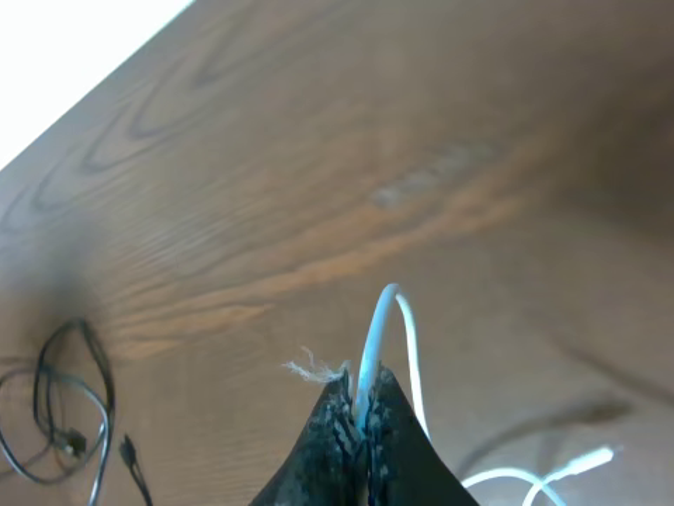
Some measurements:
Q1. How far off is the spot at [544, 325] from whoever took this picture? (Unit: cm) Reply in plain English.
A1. Measured from the camera, the spot at [544, 325] is 24.1 cm away.

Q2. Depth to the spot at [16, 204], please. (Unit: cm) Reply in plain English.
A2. From the viewpoint of this photo, the spot at [16, 204] is 62.5 cm away.

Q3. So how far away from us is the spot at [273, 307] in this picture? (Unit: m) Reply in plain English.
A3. Relative to the camera, the spot at [273, 307] sits at a depth of 0.345 m.

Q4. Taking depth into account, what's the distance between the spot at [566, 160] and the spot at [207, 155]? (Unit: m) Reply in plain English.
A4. The 3D distance between the spot at [566, 160] and the spot at [207, 155] comes to 0.305 m.

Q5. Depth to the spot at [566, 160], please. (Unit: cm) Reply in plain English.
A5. The range from the camera to the spot at [566, 160] is 25.1 cm.

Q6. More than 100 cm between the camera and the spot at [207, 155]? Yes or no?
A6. No

